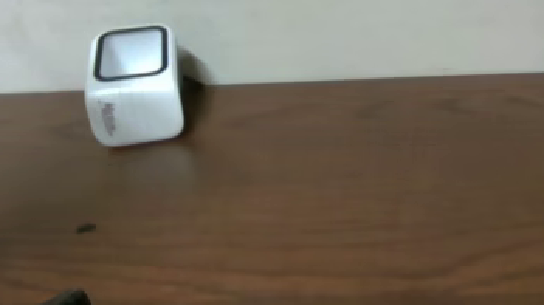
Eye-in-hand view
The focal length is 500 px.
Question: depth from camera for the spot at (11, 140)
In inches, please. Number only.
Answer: 22.2

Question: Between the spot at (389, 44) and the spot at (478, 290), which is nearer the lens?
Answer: spot at (478, 290)

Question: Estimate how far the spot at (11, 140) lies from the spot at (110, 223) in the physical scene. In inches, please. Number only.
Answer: 8.7

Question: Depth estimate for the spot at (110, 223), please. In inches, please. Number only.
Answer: 16.2

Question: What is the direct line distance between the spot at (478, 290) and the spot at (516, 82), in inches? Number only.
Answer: 12.8

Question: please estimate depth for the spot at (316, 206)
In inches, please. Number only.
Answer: 15.5

